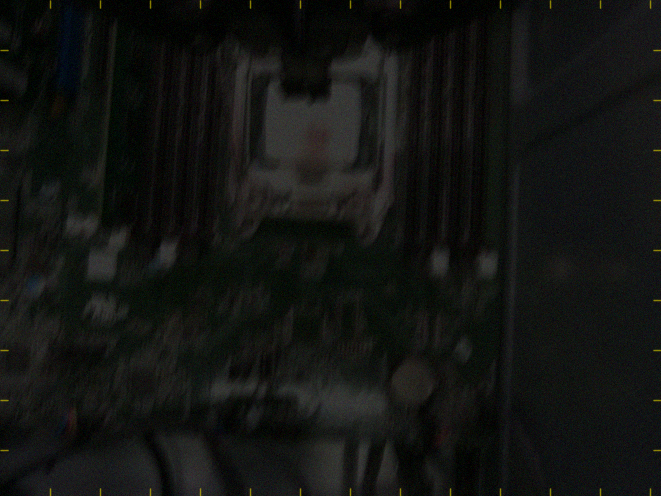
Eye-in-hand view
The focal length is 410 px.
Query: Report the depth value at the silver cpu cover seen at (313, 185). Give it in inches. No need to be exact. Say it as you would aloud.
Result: Seven inches
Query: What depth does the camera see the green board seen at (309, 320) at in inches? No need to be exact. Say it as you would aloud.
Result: Seven inches
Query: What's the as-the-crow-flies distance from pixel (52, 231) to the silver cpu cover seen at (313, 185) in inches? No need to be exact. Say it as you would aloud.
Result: Five inches
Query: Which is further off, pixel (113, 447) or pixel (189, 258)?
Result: Pixel (113, 447)
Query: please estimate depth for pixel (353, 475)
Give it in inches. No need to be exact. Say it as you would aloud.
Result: Eight inches
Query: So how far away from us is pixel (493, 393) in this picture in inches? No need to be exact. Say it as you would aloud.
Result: Seven inches
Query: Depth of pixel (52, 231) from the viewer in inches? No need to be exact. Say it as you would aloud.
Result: Seven inches
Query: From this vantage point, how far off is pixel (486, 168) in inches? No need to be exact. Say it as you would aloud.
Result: Seven inches
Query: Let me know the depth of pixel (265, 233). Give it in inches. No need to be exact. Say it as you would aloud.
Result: Seven inches
